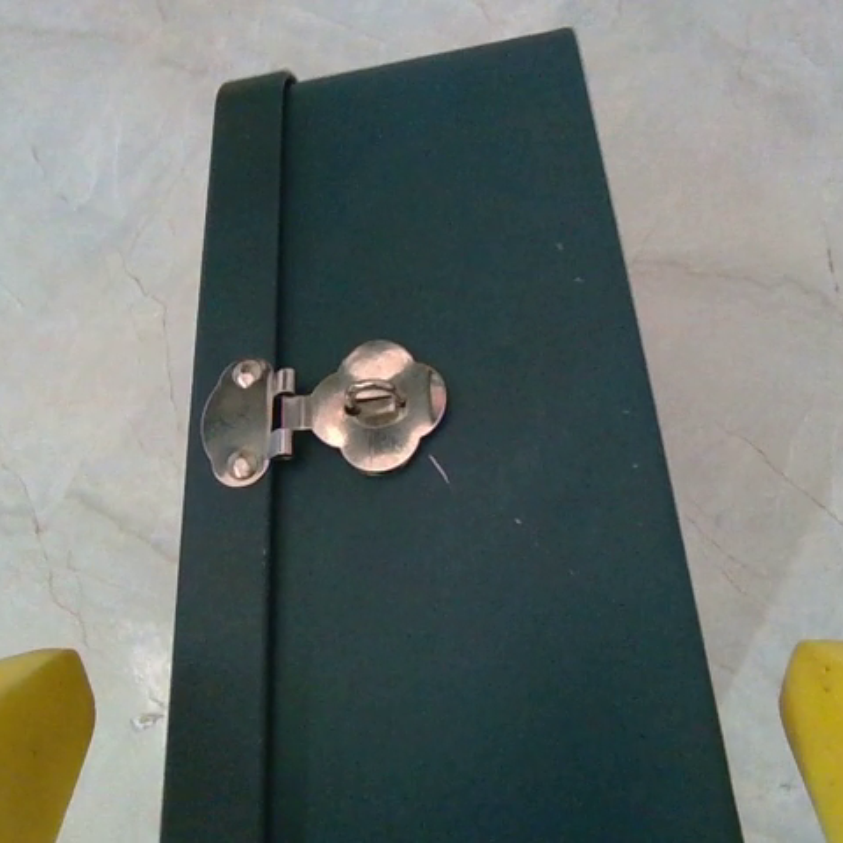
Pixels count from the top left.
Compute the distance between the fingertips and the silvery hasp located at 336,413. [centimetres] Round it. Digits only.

4

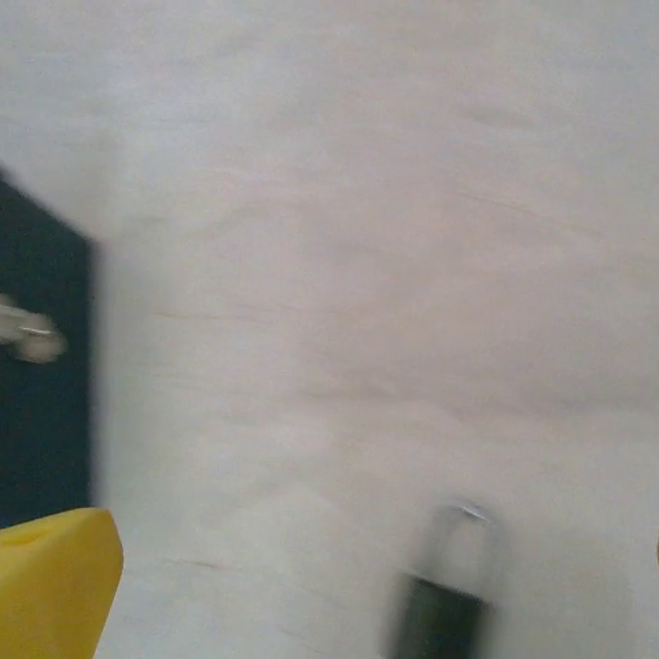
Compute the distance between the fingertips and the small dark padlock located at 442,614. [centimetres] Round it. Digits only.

12

